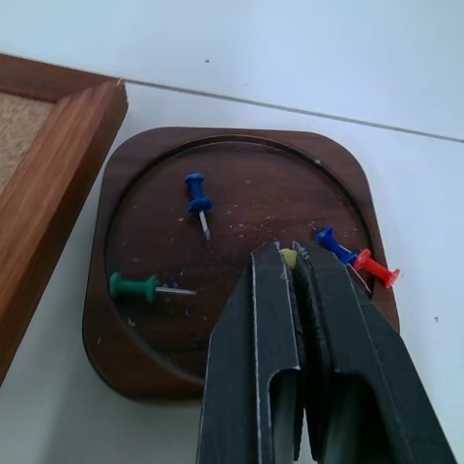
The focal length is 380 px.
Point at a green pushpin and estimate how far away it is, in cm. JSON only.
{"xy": [121, 287], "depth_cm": 11.6}
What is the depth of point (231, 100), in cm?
17.6
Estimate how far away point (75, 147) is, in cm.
13.4
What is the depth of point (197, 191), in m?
0.139
